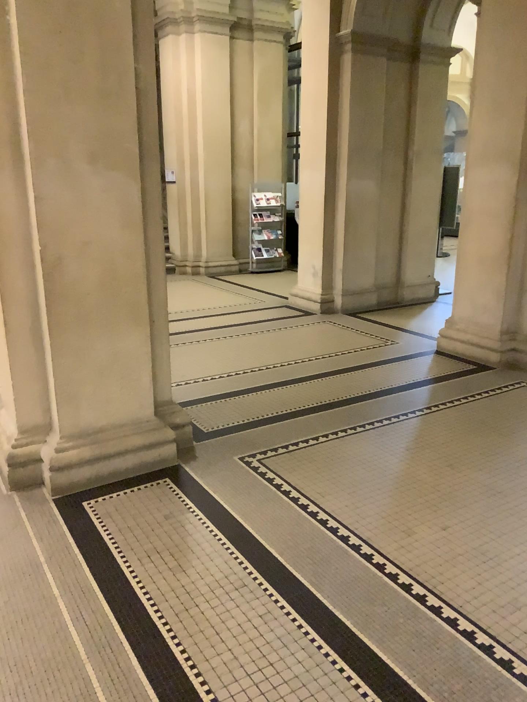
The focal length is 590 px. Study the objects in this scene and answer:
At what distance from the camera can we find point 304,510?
9.66 ft

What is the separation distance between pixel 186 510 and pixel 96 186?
1.70m

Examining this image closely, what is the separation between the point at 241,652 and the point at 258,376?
2982 millimetres

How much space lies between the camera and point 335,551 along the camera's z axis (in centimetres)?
262

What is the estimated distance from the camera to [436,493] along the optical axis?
10.2ft

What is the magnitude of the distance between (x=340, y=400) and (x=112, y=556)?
2292 millimetres

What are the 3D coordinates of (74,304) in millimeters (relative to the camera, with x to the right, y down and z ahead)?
(-972, -201, 3021)

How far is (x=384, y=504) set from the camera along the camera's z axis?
299 centimetres

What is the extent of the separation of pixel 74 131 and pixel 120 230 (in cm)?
53

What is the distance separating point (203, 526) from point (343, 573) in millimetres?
714

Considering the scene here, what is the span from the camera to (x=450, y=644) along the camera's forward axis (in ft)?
6.84

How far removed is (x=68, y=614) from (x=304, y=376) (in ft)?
9.85

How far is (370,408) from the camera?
427 centimetres

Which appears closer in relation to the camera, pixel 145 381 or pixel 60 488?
pixel 60 488

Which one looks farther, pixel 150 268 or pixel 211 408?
pixel 211 408

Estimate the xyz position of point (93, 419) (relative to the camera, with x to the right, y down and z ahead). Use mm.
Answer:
(-937, 423, 3242)

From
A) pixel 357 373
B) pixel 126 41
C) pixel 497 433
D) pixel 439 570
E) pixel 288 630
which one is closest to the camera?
pixel 288 630

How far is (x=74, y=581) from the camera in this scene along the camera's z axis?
2.41 metres

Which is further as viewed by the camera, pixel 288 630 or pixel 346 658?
pixel 288 630

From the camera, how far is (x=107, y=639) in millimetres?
2111

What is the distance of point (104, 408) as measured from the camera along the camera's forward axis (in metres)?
3.26

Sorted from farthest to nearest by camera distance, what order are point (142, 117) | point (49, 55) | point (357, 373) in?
point (357, 373) > point (142, 117) > point (49, 55)

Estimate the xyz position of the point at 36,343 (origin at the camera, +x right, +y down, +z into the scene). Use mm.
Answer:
(-1199, -3, 3094)
